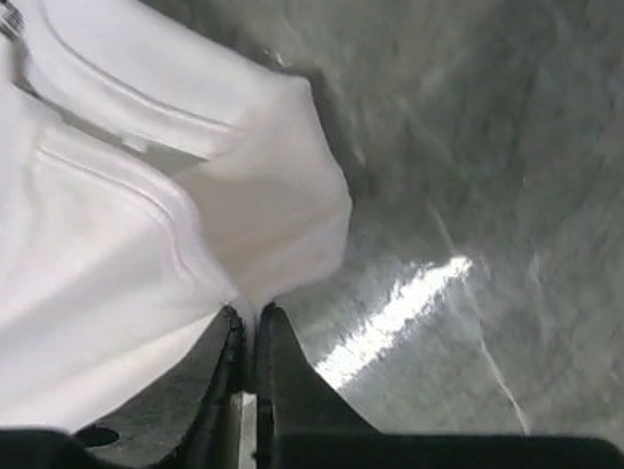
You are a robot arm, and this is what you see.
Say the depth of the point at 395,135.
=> 157 millimeters.
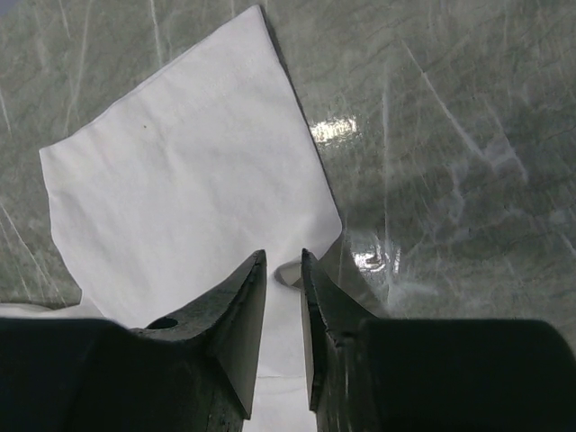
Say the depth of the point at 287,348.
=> 204 millimeters.
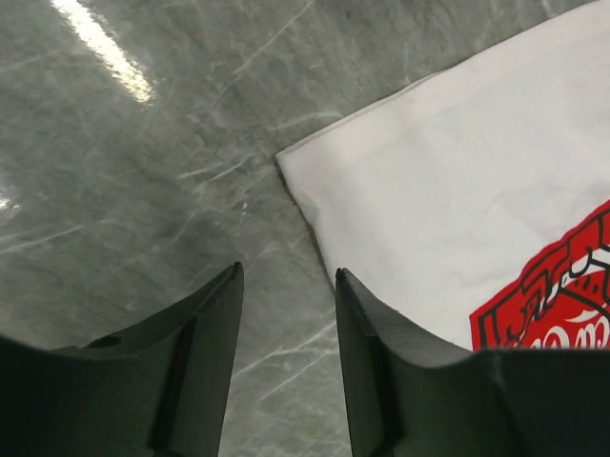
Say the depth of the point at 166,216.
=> 190 millimeters.
